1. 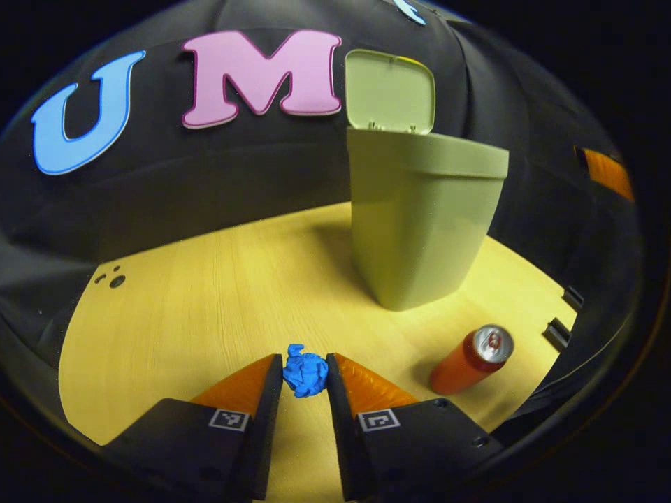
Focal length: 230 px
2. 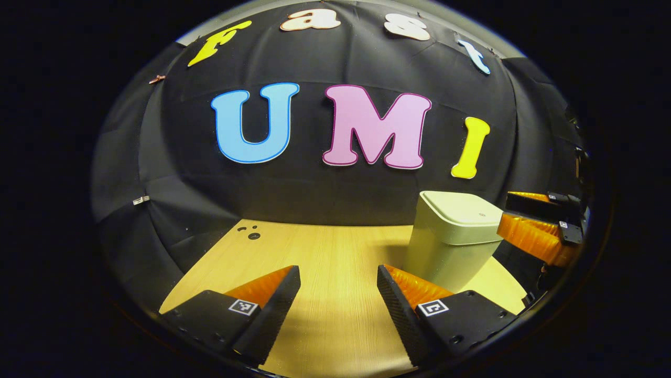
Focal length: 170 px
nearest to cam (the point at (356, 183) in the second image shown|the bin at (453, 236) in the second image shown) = the bin at (453, 236) in the second image shown
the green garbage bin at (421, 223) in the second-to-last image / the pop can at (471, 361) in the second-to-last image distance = 16.9 cm
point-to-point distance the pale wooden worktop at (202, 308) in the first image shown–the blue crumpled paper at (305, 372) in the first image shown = 29.3 cm
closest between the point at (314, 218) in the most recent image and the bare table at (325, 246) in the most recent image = the bare table at (325, 246) in the most recent image
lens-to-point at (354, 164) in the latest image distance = 55.5 cm
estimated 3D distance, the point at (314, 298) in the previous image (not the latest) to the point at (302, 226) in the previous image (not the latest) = 26.4 cm
